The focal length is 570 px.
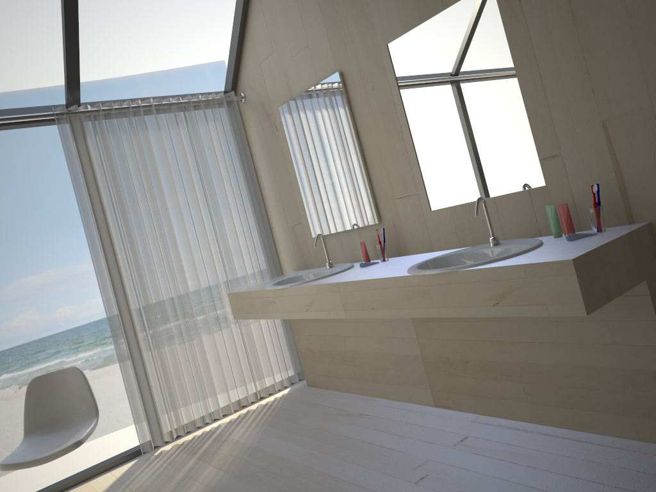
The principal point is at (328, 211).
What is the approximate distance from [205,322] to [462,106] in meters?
2.10

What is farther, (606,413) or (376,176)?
(376,176)

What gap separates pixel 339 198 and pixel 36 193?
1118cm

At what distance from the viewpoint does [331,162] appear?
3.35m

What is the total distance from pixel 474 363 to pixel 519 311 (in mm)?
832

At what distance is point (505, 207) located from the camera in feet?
8.16

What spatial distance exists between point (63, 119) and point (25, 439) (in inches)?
68.3

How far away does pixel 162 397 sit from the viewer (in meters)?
3.37

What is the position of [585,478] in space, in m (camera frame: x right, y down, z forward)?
(0.88, 0.91, 1.93)

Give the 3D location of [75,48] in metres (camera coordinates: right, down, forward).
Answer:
(-1.45, -0.94, 3.25)

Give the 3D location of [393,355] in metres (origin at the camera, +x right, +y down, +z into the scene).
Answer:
(0.36, 0.78, 3.08)

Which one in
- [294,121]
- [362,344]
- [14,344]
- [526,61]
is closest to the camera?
[526,61]

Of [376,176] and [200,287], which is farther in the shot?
[200,287]

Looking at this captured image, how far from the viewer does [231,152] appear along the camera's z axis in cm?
394

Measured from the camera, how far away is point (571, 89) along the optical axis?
84.5 inches

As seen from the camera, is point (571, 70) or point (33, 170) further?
point (33, 170)

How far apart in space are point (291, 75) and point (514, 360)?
211 centimetres

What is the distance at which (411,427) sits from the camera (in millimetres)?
2731

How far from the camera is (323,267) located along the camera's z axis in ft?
11.5

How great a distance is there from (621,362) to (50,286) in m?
12.6

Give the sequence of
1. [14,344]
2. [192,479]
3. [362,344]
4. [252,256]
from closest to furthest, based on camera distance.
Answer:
1. [192,479]
2. [362,344]
3. [252,256]
4. [14,344]

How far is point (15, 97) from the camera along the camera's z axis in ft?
41.1

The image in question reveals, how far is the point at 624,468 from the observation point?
1.93 m
